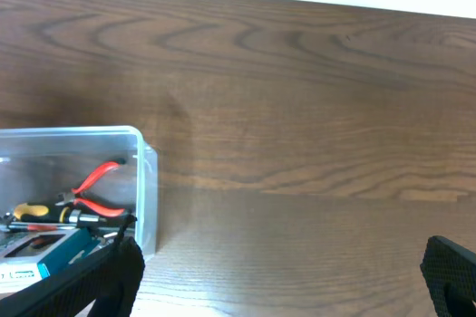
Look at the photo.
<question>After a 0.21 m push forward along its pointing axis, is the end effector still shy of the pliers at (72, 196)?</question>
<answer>yep</answer>
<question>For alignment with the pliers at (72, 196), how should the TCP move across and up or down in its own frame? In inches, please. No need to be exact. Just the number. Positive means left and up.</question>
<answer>(12, -6)</answer>
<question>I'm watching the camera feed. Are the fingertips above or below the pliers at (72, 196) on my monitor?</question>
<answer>below</answer>
